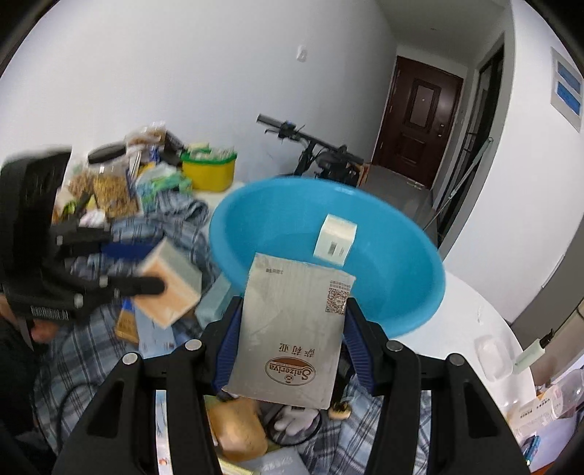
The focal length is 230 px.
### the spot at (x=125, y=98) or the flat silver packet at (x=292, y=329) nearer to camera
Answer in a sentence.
Out of the spot at (x=125, y=98) and the flat silver packet at (x=292, y=329), closest to the camera is the flat silver packet at (x=292, y=329).

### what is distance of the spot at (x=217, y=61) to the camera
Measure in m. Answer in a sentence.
The z-distance from the camera to the spot at (x=217, y=61) is 0.634 m.

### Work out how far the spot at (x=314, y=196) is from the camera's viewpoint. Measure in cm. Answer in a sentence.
The spot at (x=314, y=196) lies at roughly 44.2 cm from the camera.

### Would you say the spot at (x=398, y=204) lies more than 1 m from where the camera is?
yes

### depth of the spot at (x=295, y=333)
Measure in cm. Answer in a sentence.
The z-distance from the camera to the spot at (x=295, y=333) is 9.8 cm.

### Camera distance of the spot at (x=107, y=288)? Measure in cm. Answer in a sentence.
Looking through the camera, the spot at (x=107, y=288) is about 11.3 cm away.

